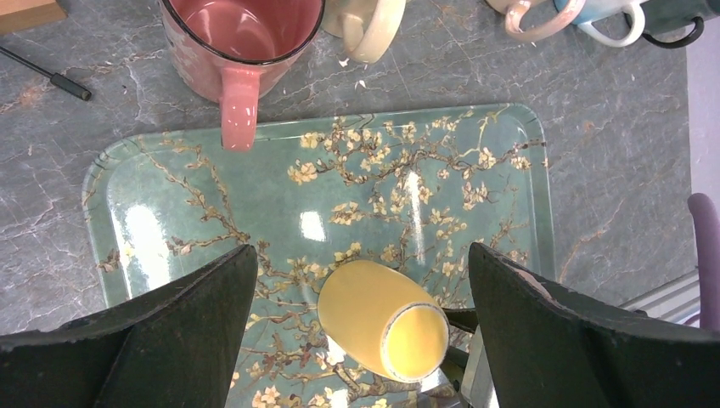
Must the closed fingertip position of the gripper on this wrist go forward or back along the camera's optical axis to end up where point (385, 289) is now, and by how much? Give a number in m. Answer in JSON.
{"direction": "forward", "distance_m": 0.124}

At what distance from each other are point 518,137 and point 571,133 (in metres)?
0.102

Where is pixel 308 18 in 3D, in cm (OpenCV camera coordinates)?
(-3.4, -11.1, 21.6)

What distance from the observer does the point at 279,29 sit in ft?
0.915

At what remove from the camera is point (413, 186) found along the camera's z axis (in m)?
0.367

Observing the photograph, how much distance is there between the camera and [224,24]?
0.284 metres

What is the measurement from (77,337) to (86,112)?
0.262 metres

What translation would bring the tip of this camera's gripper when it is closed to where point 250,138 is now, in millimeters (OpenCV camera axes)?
(-64, -57, 61)

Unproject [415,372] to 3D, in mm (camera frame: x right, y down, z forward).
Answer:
(35, 116, 253)

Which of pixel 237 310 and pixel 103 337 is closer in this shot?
pixel 103 337

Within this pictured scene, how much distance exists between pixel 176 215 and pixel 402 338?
0.630 feet

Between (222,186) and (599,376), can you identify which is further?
(222,186)

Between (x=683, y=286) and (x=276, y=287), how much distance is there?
0.680m

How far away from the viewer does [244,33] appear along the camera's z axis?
29.0 centimetres

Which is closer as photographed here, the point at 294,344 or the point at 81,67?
the point at 81,67

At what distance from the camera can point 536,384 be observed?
3.54 inches

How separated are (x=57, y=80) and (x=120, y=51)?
48 mm

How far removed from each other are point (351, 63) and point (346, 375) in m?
0.293

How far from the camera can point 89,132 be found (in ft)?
0.848

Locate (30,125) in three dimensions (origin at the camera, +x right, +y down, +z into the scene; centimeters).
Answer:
(-22.6, -5.4, 24.5)

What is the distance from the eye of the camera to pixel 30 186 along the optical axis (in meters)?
0.246

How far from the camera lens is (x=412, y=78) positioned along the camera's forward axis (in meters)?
0.369

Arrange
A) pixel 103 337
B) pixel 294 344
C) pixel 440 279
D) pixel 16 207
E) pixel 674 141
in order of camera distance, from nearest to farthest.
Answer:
1. pixel 103 337
2. pixel 16 207
3. pixel 294 344
4. pixel 440 279
5. pixel 674 141

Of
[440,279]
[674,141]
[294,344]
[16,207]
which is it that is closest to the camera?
[16,207]

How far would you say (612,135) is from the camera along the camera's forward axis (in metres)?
0.511

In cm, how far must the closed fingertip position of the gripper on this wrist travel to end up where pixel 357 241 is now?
19.5

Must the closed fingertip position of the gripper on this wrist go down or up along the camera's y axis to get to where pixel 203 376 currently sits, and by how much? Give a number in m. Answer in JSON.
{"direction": "down", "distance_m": 0.028}
